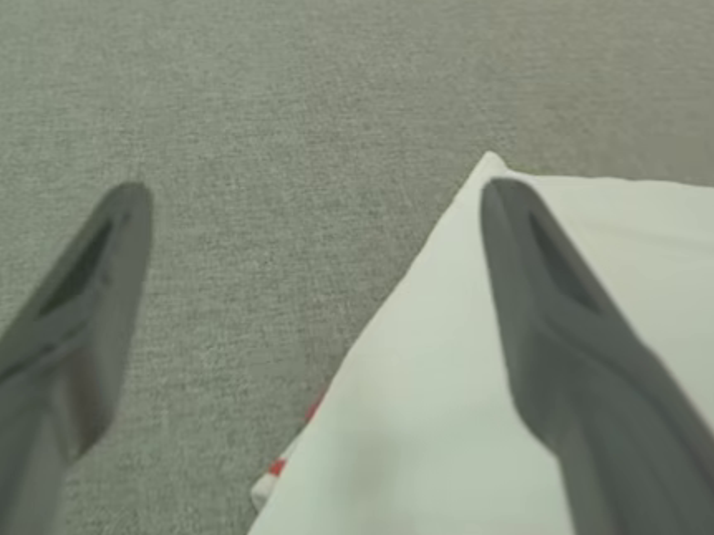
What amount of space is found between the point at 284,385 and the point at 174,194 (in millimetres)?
72

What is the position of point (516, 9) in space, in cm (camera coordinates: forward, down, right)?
(33.5, -11.0, 6.8)

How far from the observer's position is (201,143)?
0.813 ft

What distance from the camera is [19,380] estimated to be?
7.6cm

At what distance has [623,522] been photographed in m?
0.07

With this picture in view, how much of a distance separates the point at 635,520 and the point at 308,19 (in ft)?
0.90

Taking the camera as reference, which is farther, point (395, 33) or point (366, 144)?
point (395, 33)

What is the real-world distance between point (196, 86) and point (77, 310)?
199 mm

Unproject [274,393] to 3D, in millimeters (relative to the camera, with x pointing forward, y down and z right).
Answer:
(190, 29, -19)

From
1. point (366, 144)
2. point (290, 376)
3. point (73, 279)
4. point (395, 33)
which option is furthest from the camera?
point (395, 33)

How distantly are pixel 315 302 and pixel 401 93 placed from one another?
0.10m

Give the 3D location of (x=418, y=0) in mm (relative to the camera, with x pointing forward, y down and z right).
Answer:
(336, -114, 27)

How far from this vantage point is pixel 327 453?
169mm

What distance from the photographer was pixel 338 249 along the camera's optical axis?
0.22m

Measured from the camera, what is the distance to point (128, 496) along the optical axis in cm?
17.1

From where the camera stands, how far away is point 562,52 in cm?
30.9

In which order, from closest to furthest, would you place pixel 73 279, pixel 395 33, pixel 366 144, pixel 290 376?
pixel 73 279 → pixel 290 376 → pixel 366 144 → pixel 395 33

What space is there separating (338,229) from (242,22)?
124 millimetres

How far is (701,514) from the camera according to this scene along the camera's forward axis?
6.8cm

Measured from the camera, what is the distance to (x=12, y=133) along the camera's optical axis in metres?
0.24

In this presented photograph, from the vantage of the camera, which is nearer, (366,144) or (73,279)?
(73,279)
